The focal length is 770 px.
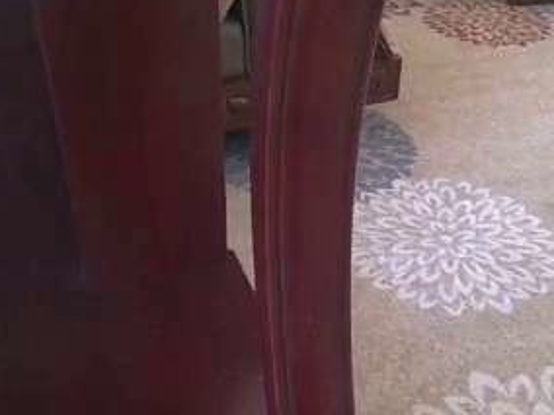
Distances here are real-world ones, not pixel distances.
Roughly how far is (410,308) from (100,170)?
44.9cm

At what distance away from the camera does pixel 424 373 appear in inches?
36.65

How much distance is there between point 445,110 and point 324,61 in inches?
42.09

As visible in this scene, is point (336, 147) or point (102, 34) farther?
point (102, 34)

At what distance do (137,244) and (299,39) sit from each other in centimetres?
53.4

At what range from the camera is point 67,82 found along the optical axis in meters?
0.79

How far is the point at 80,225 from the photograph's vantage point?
2.902 ft

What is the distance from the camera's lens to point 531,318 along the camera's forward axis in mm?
1012

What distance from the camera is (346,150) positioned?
19.81 inches

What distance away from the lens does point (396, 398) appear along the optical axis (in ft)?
2.95

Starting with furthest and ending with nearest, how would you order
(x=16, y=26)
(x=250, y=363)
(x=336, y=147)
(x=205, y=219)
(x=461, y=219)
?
(x=461, y=219) > (x=205, y=219) > (x=250, y=363) > (x=16, y=26) > (x=336, y=147)

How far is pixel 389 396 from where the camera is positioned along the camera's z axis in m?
0.90

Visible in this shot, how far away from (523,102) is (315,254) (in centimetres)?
109.3

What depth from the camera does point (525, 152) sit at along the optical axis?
1354 mm

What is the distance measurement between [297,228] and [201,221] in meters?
0.42

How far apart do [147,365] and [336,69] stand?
0.49 m

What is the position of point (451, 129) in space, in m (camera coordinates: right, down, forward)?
(0.323, -0.142, 1.423)

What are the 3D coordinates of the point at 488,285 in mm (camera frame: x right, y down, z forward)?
(299, 110, 1065)

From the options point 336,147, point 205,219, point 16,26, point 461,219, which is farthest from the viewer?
point 461,219

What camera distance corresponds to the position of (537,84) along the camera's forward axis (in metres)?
1.58

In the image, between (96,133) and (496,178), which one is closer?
(96,133)

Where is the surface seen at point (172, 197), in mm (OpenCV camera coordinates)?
(-121, -10, 907)

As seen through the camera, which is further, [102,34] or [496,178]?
[496,178]
